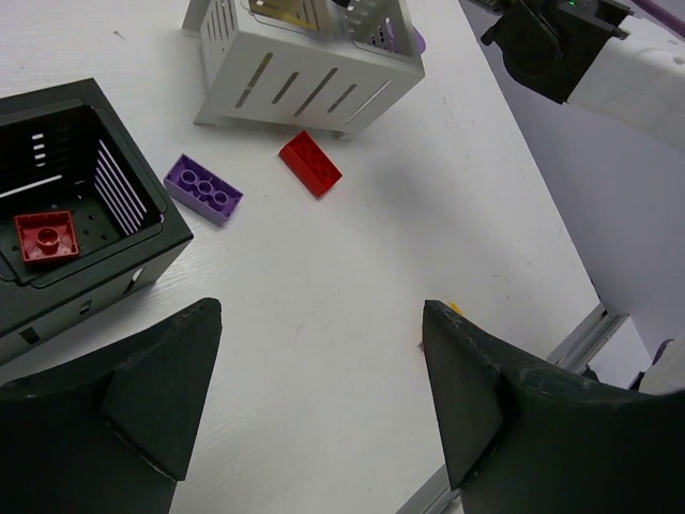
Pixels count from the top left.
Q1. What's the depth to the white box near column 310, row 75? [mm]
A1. Estimated at 373 mm.

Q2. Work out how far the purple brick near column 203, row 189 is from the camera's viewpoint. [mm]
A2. Around 384 mm.

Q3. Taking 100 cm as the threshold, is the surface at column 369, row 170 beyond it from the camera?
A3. No

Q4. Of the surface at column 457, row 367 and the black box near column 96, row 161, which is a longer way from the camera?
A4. The black box near column 96, row 161, it's more distant.

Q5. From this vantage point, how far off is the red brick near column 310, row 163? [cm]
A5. Depth: 45.1 cm.

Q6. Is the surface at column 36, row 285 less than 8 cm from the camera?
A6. No

